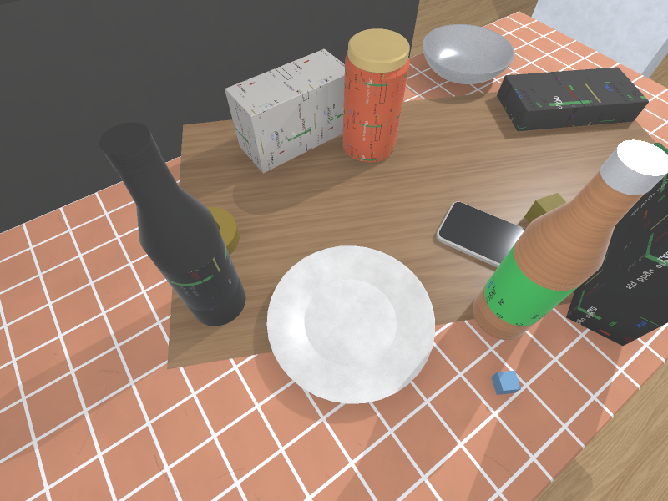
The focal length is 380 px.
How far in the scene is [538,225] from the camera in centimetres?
30.0

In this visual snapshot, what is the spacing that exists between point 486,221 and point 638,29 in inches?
60.69

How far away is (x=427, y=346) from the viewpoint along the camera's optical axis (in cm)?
38.4

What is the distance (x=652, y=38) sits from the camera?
1.397m

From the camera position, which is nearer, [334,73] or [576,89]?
[334,73]

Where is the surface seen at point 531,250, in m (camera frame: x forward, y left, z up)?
(0.300, -0.155, 0.000)

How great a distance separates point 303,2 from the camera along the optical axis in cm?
80.9

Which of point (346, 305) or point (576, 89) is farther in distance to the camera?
point (576, 89)

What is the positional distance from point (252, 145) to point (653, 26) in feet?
5.485

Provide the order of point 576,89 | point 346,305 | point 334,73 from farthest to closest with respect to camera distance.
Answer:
point 576,89 > point 334,73 > point 346,305

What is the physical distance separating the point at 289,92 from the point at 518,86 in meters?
0.359

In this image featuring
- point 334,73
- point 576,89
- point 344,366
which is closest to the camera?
point 344,366

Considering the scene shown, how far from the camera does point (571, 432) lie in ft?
1.170

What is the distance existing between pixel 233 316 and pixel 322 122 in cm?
29.4

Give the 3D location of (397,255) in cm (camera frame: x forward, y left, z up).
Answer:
(46.1, -7.6, -0.7)

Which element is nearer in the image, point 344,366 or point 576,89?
point 344,366

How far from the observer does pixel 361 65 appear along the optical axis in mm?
428

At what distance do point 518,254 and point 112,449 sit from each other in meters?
0.399

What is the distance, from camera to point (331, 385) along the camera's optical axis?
36.6cm

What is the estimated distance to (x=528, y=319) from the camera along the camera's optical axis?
35.7 centimetres

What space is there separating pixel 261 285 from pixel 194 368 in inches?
4.36

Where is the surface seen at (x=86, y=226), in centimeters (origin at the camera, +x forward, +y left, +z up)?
(48.3, 31.3, 3.0)

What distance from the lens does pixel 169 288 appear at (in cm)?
43.6
